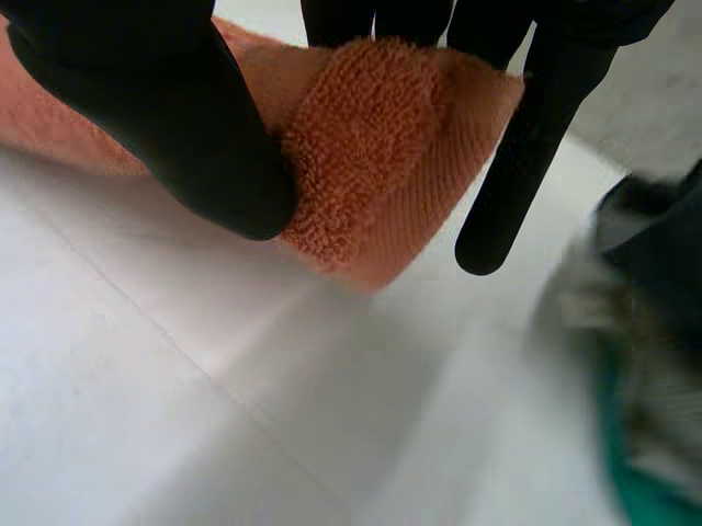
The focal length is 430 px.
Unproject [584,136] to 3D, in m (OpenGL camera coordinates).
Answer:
(0.301, 0.156, -0.544)

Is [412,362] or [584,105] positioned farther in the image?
[584,105]

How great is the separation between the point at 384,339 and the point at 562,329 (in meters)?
0.130

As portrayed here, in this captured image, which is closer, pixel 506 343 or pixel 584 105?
pixel 506 343

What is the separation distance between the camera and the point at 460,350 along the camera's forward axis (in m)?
0.248

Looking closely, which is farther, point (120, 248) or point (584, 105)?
point (584, 105)

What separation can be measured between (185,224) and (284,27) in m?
0.360

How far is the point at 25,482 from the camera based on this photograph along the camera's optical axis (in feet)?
0.498

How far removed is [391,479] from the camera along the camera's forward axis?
0.623 ft

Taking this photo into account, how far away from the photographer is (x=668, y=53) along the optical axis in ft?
1.513

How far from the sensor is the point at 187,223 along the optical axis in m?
0.250

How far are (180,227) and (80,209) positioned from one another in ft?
0.169

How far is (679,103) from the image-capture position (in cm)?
47.9

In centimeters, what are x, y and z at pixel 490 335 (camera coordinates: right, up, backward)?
(8.7, -4.6, -26.2)

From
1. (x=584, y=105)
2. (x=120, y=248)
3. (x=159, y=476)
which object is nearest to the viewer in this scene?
(x=159, y=476)

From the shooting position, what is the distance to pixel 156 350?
19.5cm

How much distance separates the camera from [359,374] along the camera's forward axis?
0.718ft

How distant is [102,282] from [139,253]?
0.024m

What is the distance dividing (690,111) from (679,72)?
0.045m

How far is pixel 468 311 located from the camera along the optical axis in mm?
269

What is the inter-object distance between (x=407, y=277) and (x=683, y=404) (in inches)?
5.88

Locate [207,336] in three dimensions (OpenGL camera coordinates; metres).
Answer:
(-0.067, -0.037, -0.207)

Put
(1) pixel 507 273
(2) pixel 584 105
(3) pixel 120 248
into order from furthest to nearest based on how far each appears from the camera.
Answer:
1. (2) pixel 584 105
2. (1) pixel 507 273
3. (3) pixel 120 248
